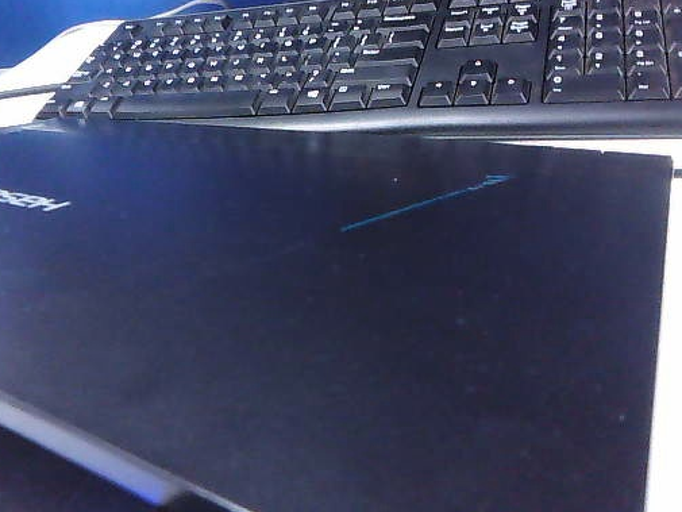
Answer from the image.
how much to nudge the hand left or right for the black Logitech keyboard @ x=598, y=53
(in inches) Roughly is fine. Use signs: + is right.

7

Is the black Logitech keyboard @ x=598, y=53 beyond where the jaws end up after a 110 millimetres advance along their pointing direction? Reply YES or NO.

YES

